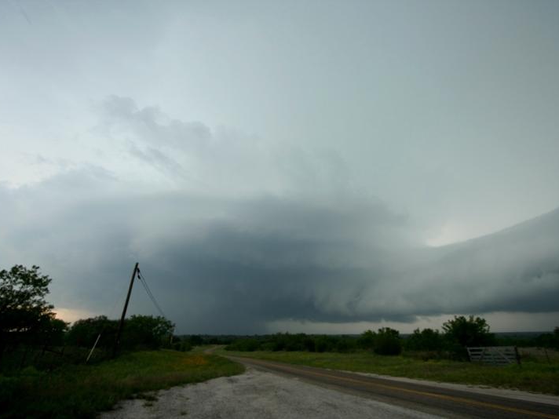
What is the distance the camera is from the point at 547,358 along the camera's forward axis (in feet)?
86.3

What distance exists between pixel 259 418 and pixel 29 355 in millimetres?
21343

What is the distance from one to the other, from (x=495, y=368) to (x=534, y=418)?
18.9 meters

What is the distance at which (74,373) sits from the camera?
1885 cm

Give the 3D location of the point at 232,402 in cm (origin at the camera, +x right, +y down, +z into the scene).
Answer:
(-195, 810, 1197)

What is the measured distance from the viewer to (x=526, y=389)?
14639 mm

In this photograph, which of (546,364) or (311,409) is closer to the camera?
(311,409)

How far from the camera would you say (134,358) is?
28.9m

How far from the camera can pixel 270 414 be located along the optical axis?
32.3 ft

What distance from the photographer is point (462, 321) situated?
1491 inches

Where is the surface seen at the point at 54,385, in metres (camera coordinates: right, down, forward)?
(-9.65, 7.59, 12.28)

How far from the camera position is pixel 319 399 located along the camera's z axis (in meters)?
12.3

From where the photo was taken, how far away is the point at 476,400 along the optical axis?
1193 cm

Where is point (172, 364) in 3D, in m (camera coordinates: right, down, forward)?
(-10.16, 14.77, 27.19)

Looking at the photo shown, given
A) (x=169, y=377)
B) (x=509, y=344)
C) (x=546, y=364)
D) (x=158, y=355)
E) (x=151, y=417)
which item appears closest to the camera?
(x=151, y=417)

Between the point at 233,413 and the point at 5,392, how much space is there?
729 cm

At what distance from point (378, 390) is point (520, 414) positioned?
666cm

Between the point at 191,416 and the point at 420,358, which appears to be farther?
the point at 420,358

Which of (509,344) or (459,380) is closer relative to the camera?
(459,380)

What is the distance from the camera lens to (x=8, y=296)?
11890 millimetres

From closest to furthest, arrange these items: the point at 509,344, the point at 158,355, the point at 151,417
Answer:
1. the point at 151,417
2. the point at 158,355
3. the point at 509,344

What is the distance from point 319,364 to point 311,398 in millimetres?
27087

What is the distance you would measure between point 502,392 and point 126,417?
1656 centimetres
